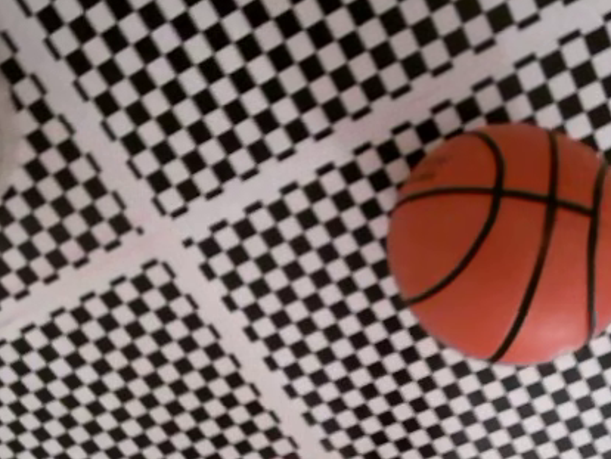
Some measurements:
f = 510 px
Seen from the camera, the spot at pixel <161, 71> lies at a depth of 5.7 in.
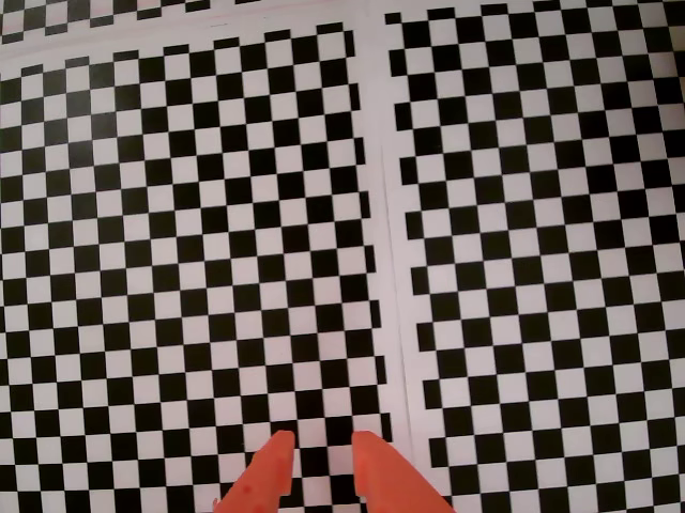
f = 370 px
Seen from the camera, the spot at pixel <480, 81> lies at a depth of 3.8 in.
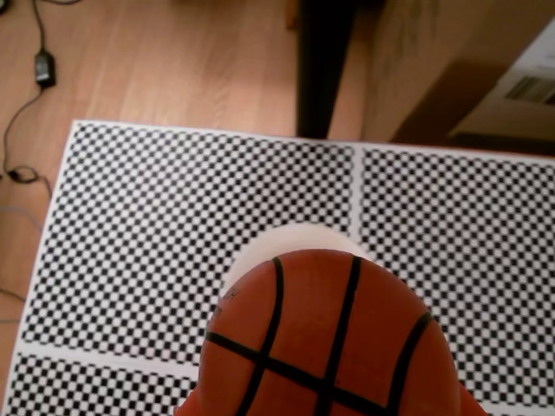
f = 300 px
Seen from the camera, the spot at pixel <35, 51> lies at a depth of 31.7 in.
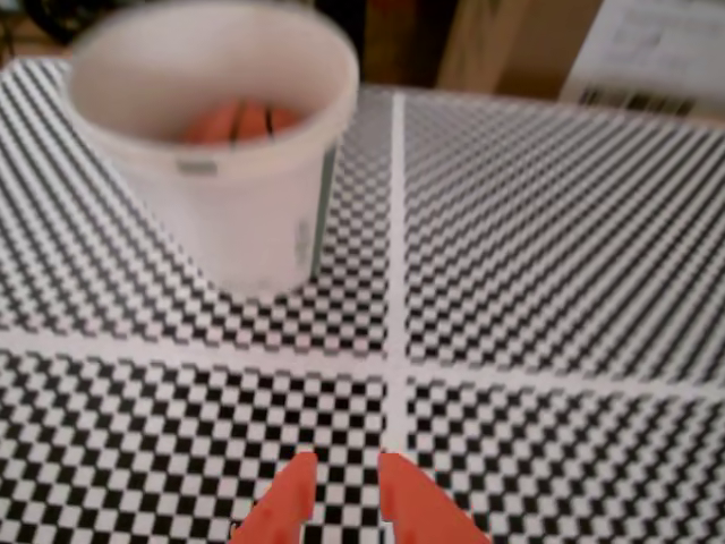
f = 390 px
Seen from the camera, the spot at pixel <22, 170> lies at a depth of 7.6 in.
